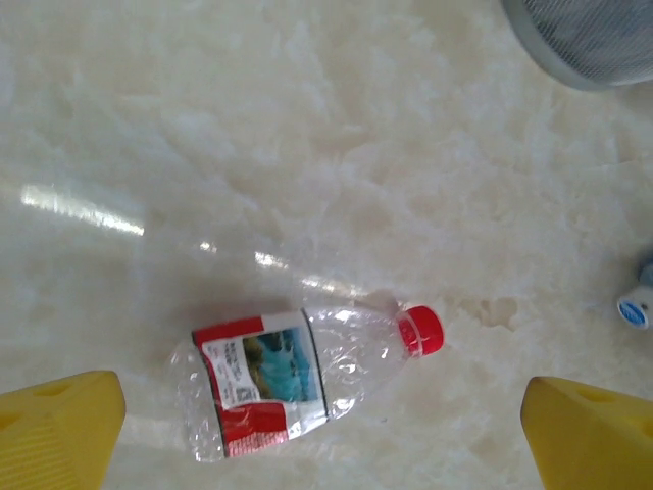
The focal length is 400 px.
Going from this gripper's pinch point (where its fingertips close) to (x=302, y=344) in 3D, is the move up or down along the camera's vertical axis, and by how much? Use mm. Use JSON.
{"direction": "down", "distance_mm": 20}

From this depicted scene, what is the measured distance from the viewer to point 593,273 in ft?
1.188

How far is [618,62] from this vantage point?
0.284m

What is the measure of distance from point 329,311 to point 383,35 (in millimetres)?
191

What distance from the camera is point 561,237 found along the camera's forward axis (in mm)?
344

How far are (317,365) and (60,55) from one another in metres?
0.217

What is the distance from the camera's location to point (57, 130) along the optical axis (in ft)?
0.691

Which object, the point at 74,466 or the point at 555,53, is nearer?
the point at 74,466

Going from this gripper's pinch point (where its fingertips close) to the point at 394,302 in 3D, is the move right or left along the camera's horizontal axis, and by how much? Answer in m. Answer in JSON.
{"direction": "right", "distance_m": 0.053}

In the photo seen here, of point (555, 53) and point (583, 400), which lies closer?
point (583, 400)

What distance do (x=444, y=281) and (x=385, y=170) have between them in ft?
0.316

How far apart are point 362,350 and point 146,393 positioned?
143 mm

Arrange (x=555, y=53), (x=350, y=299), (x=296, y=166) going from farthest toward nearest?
(x=555, y=53) > (x=350, y=299) > (x=296, y=166)

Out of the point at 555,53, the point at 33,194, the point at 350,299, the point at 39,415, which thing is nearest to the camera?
the point at 39,415

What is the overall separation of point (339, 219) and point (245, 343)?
0.336 feet

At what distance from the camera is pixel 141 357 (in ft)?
0.772

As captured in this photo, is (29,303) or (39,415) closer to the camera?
(39,415)

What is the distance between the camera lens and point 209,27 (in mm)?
232

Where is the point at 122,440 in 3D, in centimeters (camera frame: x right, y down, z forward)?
(-11.7, 11.4, 23.5)

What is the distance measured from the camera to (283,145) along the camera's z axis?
0.253 m

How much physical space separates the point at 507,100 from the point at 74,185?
306 millimetres

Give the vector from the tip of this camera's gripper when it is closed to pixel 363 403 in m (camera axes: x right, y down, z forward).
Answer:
(0.031, 0.078, 0.196)

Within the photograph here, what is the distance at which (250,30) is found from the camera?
240 millimetres

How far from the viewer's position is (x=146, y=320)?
0.769ft

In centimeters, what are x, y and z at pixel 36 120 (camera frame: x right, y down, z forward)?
(-14.8, -6.6, 20.7)

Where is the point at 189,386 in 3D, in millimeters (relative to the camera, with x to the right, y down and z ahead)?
(-75, 79, 229)

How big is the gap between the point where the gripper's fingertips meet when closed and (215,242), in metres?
0.168
